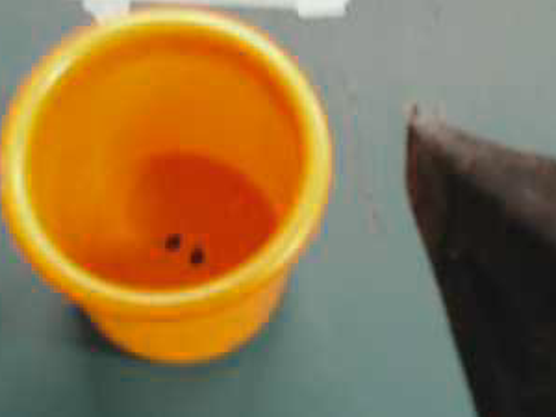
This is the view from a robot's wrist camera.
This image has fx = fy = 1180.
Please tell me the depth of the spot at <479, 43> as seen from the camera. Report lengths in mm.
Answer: 279 mm
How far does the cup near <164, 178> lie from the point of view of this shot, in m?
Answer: 0.254 m
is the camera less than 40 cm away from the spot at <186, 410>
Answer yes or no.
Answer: Yes
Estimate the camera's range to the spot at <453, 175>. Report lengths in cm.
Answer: 14.4 cm
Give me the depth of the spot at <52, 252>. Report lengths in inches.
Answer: 7.6 in
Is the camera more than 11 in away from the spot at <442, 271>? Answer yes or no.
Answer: No
